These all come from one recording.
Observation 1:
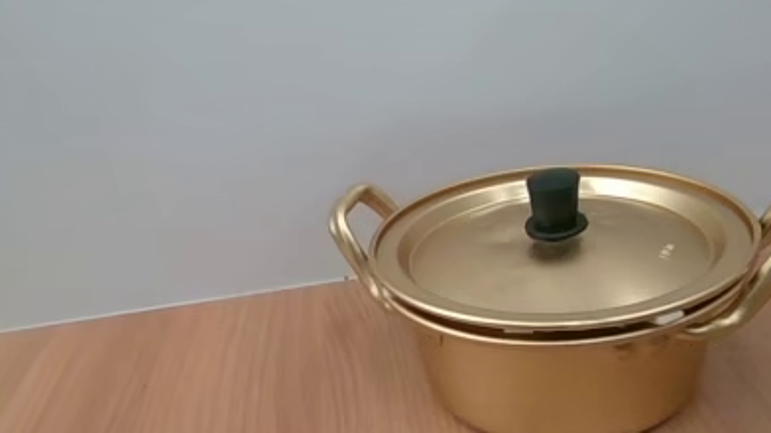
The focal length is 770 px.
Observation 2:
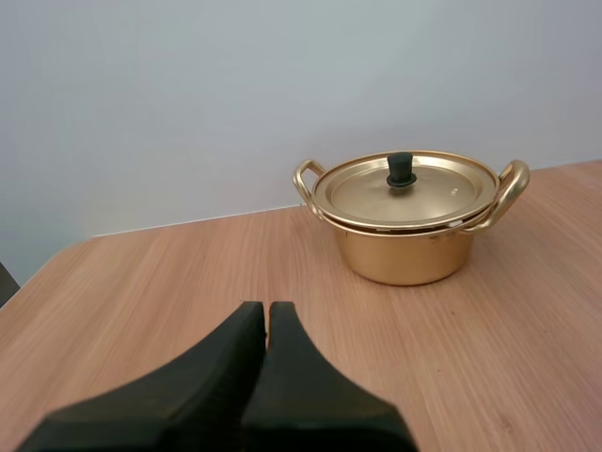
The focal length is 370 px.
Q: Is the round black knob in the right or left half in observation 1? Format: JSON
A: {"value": "right"}
